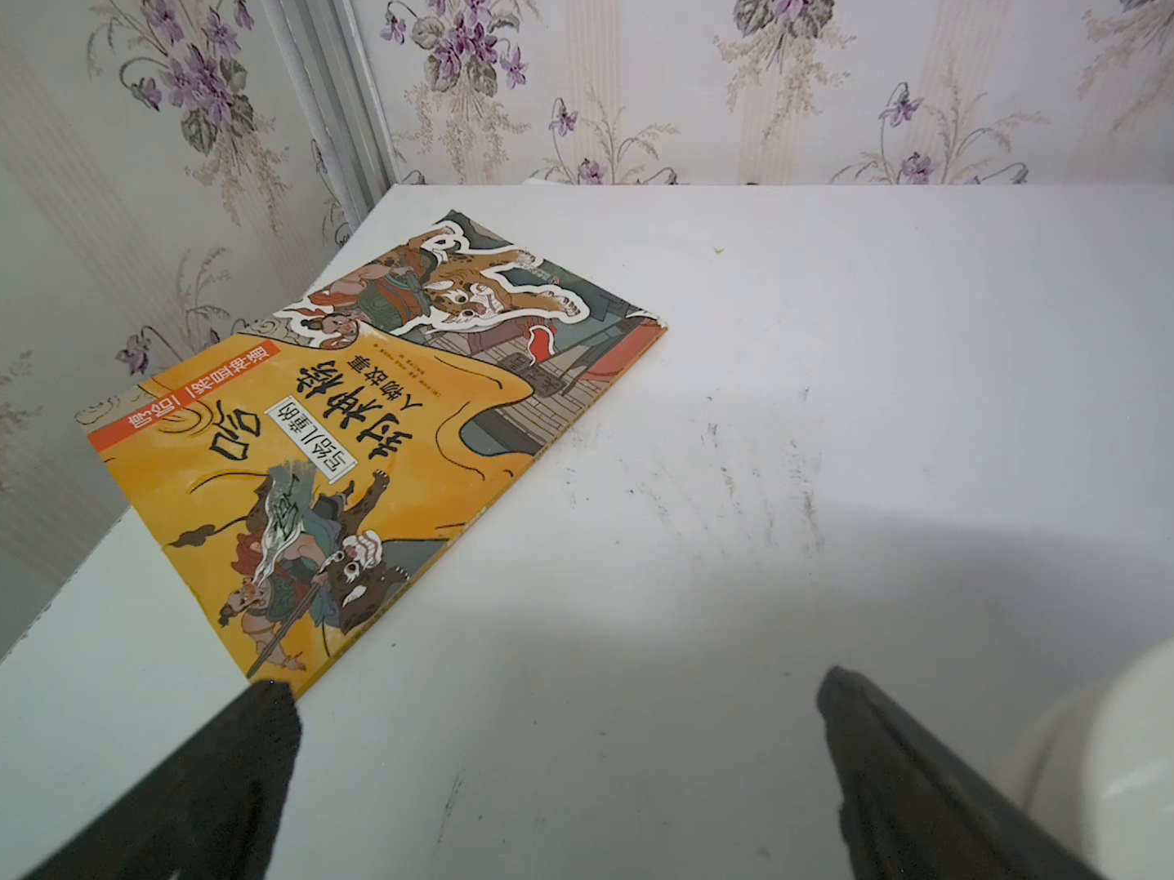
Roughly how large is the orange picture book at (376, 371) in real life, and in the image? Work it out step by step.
Actual span ≈ 22.9 cm
Edges: (175, 568), (509, 243)
Span in pixels = √((509 − 175)² + (568 − 243)²) = 466 px
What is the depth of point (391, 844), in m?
0.156
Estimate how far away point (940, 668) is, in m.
0.171
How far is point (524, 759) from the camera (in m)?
0.167
